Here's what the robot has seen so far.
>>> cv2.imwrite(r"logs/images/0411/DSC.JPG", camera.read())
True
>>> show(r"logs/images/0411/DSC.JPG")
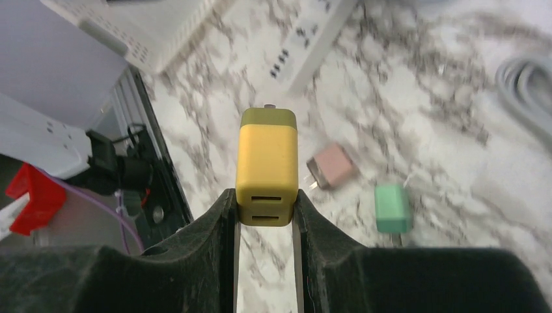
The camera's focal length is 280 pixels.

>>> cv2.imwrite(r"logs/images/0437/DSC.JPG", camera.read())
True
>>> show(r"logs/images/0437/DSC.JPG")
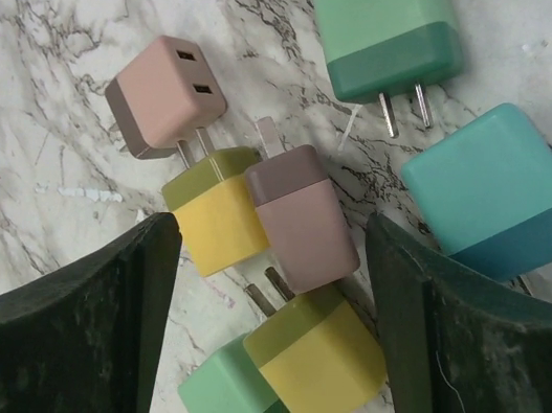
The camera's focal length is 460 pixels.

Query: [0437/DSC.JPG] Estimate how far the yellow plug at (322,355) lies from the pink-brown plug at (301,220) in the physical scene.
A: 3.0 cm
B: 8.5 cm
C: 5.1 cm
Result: C
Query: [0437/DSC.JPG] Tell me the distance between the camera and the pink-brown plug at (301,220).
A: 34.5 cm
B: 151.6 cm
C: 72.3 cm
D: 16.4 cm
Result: D
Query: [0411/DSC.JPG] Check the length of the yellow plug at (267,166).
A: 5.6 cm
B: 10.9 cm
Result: A
